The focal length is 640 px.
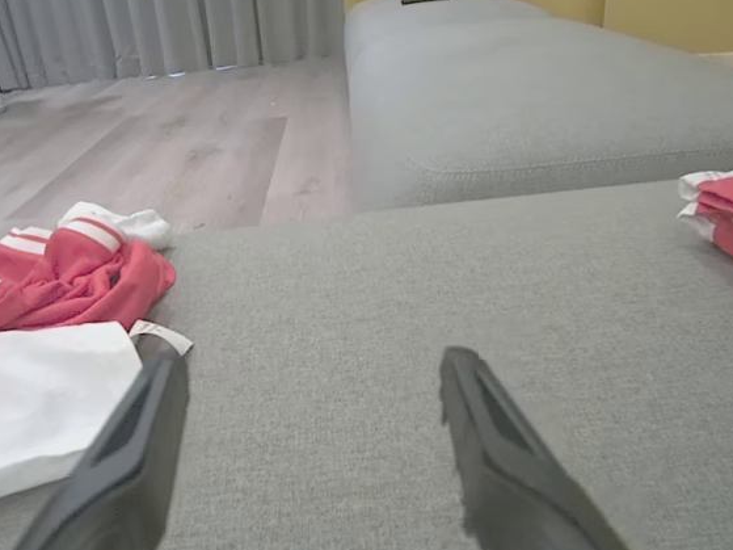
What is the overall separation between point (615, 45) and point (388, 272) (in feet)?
3.052

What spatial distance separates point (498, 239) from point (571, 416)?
180 mm

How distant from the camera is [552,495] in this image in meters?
0.074

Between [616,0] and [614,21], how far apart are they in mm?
47

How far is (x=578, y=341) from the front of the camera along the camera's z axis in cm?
31.8

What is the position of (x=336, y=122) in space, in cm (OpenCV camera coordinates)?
(-11.3, -55.4, 237.3)

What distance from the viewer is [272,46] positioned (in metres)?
3.788

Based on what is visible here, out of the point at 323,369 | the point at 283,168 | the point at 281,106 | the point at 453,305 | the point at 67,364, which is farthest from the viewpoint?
the point at 281,106

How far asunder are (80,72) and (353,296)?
4008 mm

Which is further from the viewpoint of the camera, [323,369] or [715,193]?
[715,193]

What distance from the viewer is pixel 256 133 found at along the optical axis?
92.01 inches

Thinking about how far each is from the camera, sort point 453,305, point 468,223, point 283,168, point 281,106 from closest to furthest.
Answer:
point 453,305, point 468,223, point 283,168, point 281,106

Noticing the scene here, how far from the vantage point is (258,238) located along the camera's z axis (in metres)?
0.493

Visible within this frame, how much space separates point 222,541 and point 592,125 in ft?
2.214

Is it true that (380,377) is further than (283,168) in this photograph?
No

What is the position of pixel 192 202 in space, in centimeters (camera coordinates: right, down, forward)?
(-47.0, -19.5, 170.8)

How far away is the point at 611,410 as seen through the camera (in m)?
0.276

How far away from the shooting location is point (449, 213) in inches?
19.38

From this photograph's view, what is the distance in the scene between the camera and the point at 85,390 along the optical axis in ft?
0.907

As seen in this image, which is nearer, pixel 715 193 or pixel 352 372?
pixel 352 372

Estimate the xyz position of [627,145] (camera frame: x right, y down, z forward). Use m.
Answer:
(0.284, -0.141, 0.734)

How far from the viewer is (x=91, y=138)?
2.485 metres

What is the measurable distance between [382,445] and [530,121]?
606 millimetres
